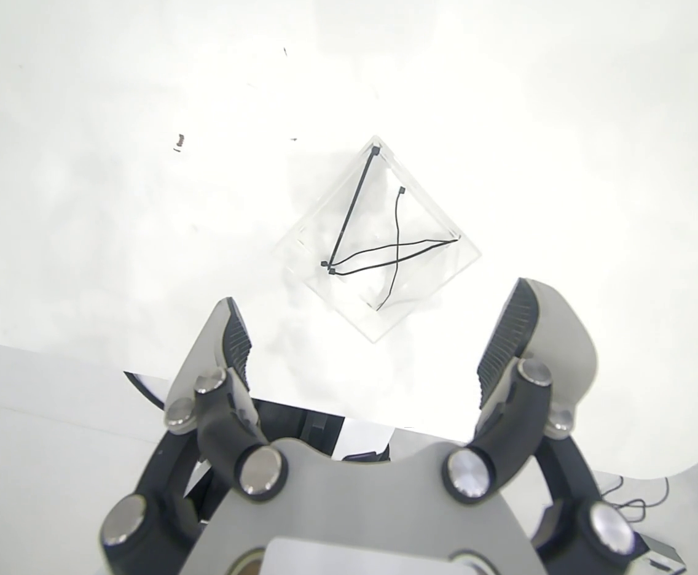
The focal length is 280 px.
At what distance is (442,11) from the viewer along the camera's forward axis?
0.147 m

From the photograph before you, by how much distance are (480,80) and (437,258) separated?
11.6 cm

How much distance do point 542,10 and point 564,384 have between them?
203mm

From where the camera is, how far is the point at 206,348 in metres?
0.100

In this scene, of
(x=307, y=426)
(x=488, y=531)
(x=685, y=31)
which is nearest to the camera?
(x=488, y=531)

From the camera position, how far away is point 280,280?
0.740 ft

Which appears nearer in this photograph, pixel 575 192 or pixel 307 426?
pixel 575 192

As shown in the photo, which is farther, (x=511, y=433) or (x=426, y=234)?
(x=426, y=234)

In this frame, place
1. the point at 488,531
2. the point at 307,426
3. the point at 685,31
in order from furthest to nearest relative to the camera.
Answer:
1. the point at 307,426
2. the point at 685,31
3. the point at 488,531

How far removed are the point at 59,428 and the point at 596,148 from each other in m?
2.000

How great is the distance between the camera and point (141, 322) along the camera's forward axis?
254 mm

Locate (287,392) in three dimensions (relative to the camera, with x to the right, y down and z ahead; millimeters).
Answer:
(-59, 102, 276)

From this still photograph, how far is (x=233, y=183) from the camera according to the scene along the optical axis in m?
0.198

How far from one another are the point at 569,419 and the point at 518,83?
18.8cm

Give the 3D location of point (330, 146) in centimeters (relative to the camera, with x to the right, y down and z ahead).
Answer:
(-1.2, -9.5, 18.2)

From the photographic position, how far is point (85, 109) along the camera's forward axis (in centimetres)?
18.9

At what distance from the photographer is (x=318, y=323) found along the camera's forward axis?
0.785ft

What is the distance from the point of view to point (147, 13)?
0.164 meters

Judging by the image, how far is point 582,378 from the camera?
7.5cm

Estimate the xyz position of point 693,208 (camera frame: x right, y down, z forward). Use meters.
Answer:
(0.242, -0.056, 0.172)

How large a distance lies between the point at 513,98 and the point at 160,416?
1569mm

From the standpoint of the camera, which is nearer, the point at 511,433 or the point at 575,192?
the point at 511,433

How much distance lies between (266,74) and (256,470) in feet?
0.675
